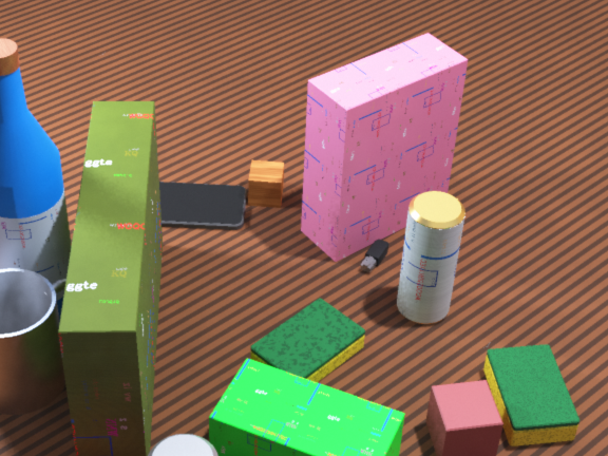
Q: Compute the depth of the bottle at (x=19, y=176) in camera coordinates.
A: 99.1 cm
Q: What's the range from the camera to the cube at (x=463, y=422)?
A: 98.9 cm
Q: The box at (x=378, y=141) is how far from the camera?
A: 113.8 cm
